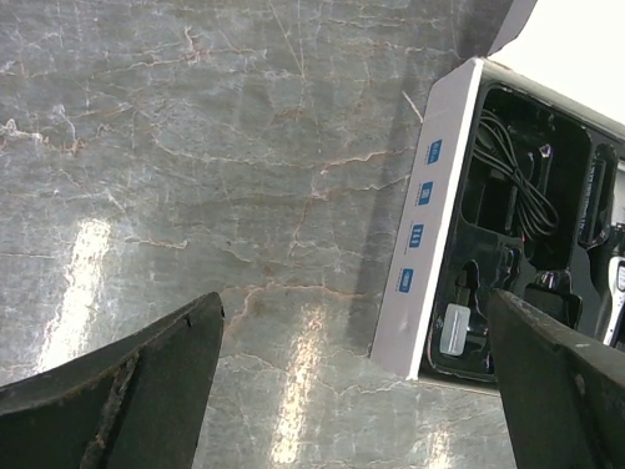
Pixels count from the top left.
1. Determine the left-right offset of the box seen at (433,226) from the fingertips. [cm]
4.8cm to the right to line up with the box seen at (433,226).
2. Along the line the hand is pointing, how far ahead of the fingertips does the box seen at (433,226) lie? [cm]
Looks like 11.9cm.
